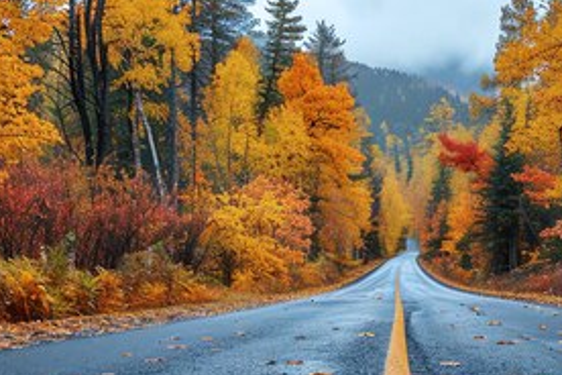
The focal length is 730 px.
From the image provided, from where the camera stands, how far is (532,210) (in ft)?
106

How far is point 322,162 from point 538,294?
16.0 metres

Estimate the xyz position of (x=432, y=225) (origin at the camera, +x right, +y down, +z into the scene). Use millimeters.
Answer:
(14857, 3676, 70034)

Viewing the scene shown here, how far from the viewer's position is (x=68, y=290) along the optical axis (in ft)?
35.8

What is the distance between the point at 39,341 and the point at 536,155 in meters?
30.7

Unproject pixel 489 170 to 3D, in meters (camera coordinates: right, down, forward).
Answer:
(9.66, -0.82, 32.97)

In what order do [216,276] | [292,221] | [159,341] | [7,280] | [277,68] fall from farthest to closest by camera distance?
[277,68], [292,221], [216,276], [7,280], [159,341]

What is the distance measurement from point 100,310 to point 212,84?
2341 cm

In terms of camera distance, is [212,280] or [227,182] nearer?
[212,280]

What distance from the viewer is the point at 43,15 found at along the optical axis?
17.0 metres

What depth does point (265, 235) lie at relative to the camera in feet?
75.8

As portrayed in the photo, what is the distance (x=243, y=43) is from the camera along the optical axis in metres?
46.2

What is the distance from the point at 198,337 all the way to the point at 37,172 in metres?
7.87

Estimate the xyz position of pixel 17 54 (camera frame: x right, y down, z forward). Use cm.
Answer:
(-537, -270, 1654)

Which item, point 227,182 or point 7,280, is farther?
point 227,182

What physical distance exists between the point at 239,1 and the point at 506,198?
16.4 meters

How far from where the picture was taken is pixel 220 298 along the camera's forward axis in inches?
709

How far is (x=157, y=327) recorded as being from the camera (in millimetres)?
9276

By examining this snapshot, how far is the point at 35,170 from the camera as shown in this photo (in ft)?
47.0

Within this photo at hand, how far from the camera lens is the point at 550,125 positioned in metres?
21.0

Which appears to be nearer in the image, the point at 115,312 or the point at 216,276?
the point at 115,312

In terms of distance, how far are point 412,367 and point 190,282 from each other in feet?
41.6

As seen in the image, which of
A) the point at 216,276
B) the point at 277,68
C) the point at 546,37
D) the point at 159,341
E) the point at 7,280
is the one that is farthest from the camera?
the point at 277,68
